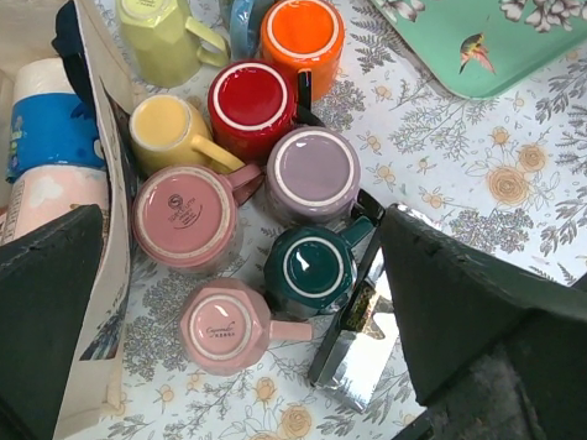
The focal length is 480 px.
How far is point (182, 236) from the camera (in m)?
0.386
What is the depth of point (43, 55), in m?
0.446
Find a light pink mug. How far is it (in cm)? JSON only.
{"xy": [224, 325], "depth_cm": 36.7}
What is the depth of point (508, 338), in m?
0.077
